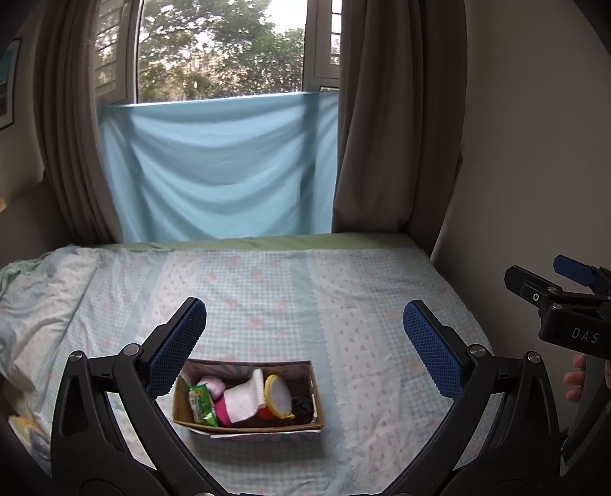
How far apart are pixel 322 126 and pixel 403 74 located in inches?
18.42

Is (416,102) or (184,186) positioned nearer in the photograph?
(416,102)

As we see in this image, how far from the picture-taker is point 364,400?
0.49 meters

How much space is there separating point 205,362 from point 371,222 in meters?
0.90

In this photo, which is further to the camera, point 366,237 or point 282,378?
point 366,237

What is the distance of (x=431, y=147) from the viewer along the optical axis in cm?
88.3

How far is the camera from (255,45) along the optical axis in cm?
83.4

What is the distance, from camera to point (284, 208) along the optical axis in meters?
1.23

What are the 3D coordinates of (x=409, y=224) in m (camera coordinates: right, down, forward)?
(0.520, -0.048, 1.110)

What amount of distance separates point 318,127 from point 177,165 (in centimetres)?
71.2

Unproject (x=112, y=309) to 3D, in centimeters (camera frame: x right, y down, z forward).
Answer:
(-73.1, 28.3, 62.9)

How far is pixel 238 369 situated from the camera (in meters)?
0.49

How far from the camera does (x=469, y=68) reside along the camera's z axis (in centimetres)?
65.1

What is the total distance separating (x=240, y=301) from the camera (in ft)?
2.48

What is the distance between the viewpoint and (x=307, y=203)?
124.1 cm

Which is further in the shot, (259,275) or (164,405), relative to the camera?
(259,275)

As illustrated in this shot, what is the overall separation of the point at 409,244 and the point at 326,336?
647mm

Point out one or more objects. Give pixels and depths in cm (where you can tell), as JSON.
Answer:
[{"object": "bed", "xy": [286, 290], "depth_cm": 81.1}, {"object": "wall", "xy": [535, 172]}, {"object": "green packet", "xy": [201, 405], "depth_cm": 39.1}, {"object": "yellow-rimmed round pouch", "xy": [281, 395], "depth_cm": 45.3}, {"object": "small open cardboard box", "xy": [280, 427]}, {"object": "white sock", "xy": [246, 397], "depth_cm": 43.6}]
